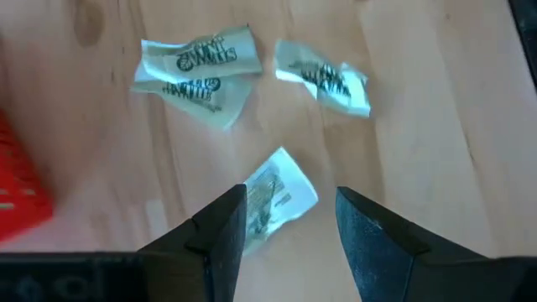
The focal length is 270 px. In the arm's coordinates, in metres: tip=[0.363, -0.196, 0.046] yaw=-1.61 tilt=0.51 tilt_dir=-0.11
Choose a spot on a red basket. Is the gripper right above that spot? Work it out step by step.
Red basket: pixel (25, 200)
Where the gripper would land: (287, 200)
Error right in the image ≈ -0.123 m
Error up in the image ≈ 0.000 m
Image right, in the arm's axes = (cos(yaw), sin(yaw)) = (cos(-1.61), sin(-1.61)) = (-0.039, -0.999)
Image up, in the arm's axes = (-sin(yaw), cos(yaw)) = (0.999, -0.039)
Move = error right * image right + error up * image up = -0.123 * (-0.039, -0.999) + 0.000 * (0.999, -0.039) = (0.005, 0.123) m
Target = tip + move = (0.363, -0.196) + (0.005, 0.123) = (0.368, -0.073) m
Distance to move = sqrt(0.005^2 + 0.123^2) = 0.123 m
Lined up (within 0.02 m)? 0.123 >= 0.02, so no
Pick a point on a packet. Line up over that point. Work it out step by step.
Packet: pixel (336, 86)
Where the gripper would land: (287, 200)
Error right in the image ≈ 0.028 m
Error up in the image ≈ 0.061 m
Image right, in the arm's axes = (cos(yaw), sin(yaw)) = (cos(-1.61), sin(-1.61)) = (-0.039, -0.999)
Image up, in the arm's axes = (-sin(yaw), cos(yaw)) = (0.999, -0.039)
Move = error right * image right + error up * image up = 0.028 * (-0.039, -0.999) + 0.061 * (0.999, -0.039) = (0.060, -0.030) m
Target = tip + move = (0.363, -0.196) + (0.060, -0.030) = (0.423, -0.226) m
Distance to move = sqrt(0.060^2 + (-0.030)^2) = 0.067 m
Lined up before moving (within 0.02 m)? 0.067 >= 0.02, so no
